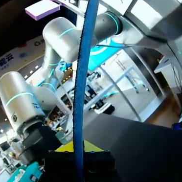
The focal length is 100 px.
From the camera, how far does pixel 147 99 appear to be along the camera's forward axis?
2008 mm

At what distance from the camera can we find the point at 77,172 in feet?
0.20

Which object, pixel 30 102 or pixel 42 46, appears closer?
pixel 30 102

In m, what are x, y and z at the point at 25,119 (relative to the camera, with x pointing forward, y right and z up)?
(0.193, -0.146, -0.061)

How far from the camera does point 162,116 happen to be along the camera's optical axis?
4.154 feet

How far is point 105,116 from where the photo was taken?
2.767 ft

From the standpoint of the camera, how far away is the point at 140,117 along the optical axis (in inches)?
64.91

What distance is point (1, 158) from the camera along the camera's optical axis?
2.90 m

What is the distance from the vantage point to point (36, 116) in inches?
8.37

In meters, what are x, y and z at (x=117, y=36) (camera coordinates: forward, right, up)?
(0.467, 0.141, 0.280)

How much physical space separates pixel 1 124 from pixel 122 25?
24.407 feet

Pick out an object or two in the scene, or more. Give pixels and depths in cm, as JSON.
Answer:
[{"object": "insole", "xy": [81, 99], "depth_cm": 6.6}]

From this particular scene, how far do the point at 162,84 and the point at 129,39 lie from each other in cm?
175.7

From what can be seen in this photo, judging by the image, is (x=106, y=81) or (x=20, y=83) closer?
(x=20, y=83)

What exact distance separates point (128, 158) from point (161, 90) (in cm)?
181.2

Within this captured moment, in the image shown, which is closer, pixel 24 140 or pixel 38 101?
pixel 24 140

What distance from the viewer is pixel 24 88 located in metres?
0.24

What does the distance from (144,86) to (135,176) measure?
10.101ft
